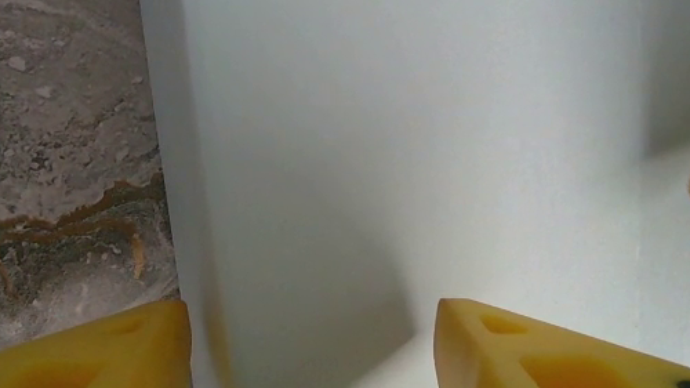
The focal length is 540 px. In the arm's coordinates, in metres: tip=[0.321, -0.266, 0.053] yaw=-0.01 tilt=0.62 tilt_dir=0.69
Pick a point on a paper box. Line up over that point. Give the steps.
Paper box: pixel (407, 72)
Spot straight below the gripper: (311, 331)
Offset right in the image ≈ 0.015 m
Offset up in the image ≈ 0.045 m
Image right, in the arm's axes = (cos(yaw), sin(yaw)) = (cos(-0.01), sin(-0.01)) = (1.000, -0.010)
Image up, in the arm's axes = (-sin(yaw), cos(yaw)) = (0.010, 1.000)
Move = offset right * image right + offset up * image up = 0.015 * (1.000, -0.010) + 0.045 * (0.010, 1.000) = (0.015, 0.045) m
New position = tip + move = (0.321, -0.266) + (0.015, 0.045) = (0.336, -0.221) m
Length of the move = sqrt(0.015^2 + 0.045^2) = 0.047 m
Lined up to begin with (within 0.02 m)? 0.047 >= 0.02, so no
